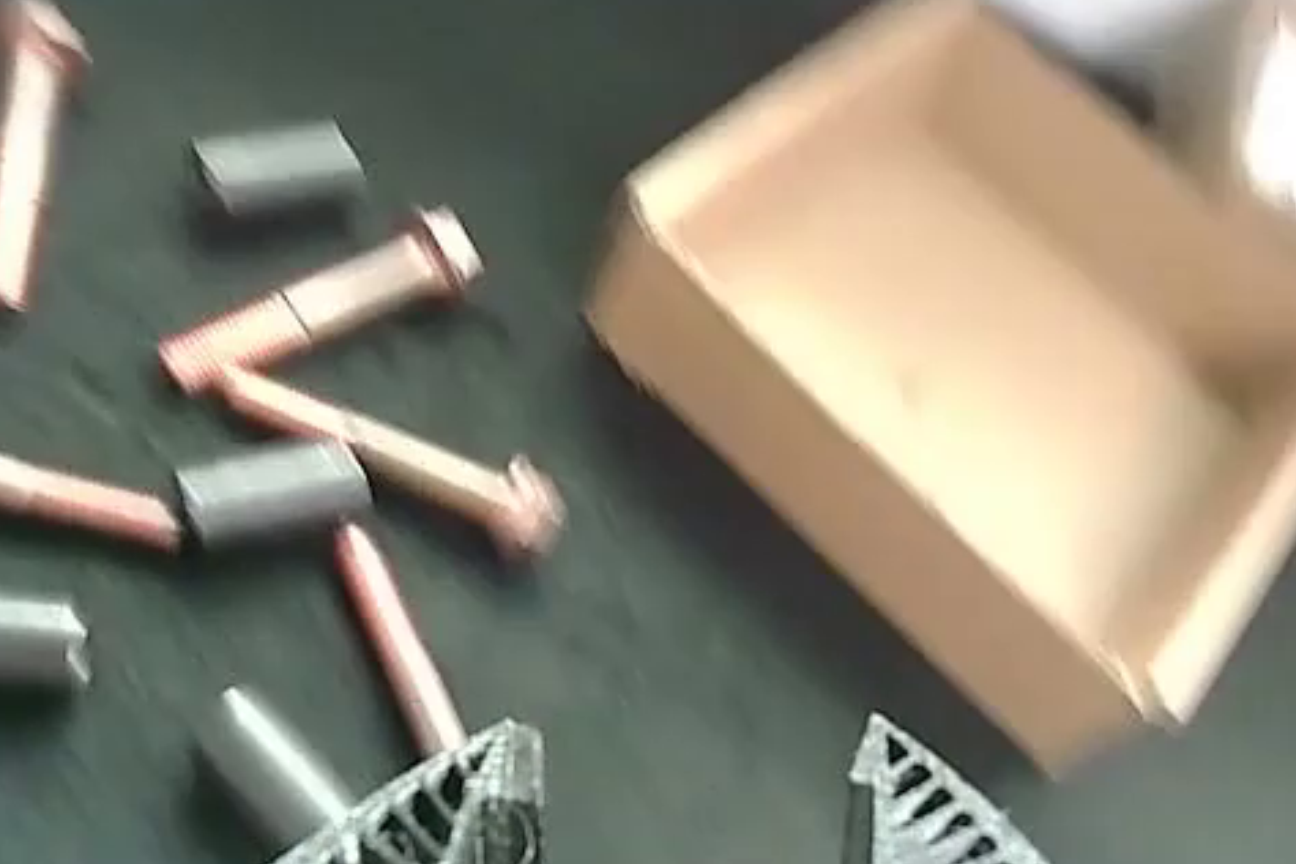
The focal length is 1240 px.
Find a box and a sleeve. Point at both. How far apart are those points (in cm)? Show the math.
Box: pixel (1004, 384), depth ≈ 34.3 cm
Sleeve: pixel (266, 758), depth ≈ 22.1 cm
Offset in the image plane ≈ 19.1 cm
Depth offset = 34.3 − 22.1 = 12.2 cm
Distance = √(offset in the image plane² + depth offset²) = √(19.1² + 12.2²) = 22.7 cm
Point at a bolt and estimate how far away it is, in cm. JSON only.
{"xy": [395, 638], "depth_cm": 24.4}
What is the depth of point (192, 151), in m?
0.300
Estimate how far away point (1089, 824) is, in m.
0.284
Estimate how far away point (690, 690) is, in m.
0.270
